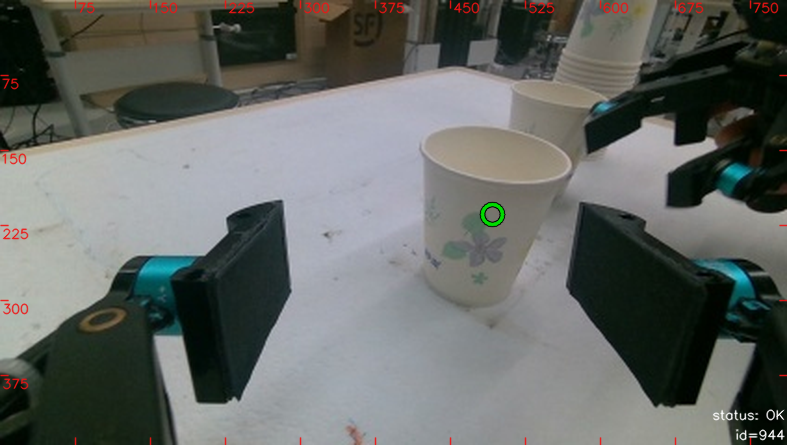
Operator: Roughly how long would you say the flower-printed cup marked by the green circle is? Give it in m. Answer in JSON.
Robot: {"value_m": 0.10}
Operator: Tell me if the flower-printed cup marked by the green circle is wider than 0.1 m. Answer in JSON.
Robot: {"value": false}
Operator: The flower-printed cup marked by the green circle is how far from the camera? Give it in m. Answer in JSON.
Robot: {"value_m": 0.19}
